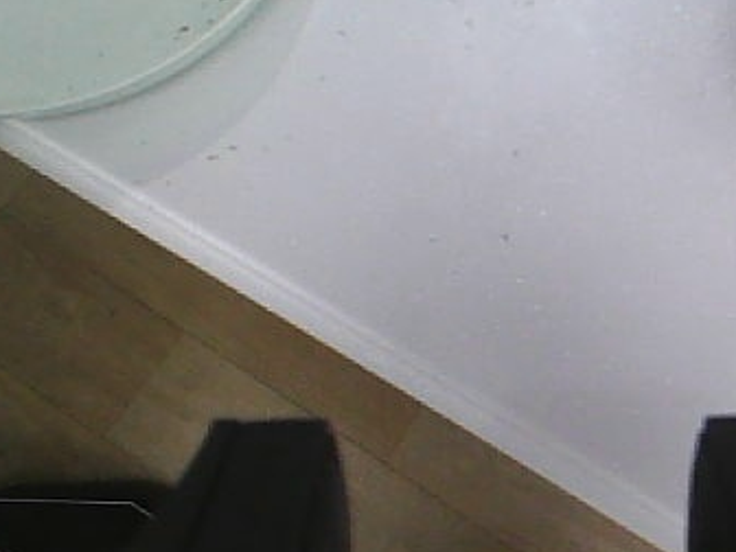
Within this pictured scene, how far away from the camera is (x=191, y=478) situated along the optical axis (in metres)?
0.100

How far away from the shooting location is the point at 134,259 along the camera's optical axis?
3.927ft

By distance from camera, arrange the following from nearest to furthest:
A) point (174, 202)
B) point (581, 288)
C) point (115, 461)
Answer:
point (581, 288), point (174, 202), point (115, 461)

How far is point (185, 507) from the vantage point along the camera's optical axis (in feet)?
0.314

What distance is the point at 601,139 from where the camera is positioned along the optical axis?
320 mm

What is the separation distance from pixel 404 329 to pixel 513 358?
0.107 feet

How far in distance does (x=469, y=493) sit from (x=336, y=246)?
787 millimetres

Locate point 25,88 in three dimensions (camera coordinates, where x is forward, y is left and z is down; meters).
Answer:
(0.340, 0.103, -0.057)

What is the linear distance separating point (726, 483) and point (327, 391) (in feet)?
3.382

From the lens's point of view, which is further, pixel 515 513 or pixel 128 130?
pixel 515 513

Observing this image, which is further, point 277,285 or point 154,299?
point 154,299

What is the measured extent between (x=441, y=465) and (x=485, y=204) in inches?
31.12

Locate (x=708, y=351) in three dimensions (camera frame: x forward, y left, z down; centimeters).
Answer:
(29.8, -9.6, 2.2)

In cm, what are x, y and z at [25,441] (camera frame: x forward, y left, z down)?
(116.3, 34.3, 16.5)

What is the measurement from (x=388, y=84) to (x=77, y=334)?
914 millimetres

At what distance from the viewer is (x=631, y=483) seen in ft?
0.956

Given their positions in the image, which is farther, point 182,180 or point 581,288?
point 182,180

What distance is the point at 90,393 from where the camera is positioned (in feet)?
3.821

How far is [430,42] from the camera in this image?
33.6 cm

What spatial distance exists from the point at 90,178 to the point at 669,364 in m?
0.179

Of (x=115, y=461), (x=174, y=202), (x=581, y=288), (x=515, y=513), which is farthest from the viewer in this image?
(x=115, y=461)

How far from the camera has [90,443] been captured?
115.0cm

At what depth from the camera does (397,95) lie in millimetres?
332
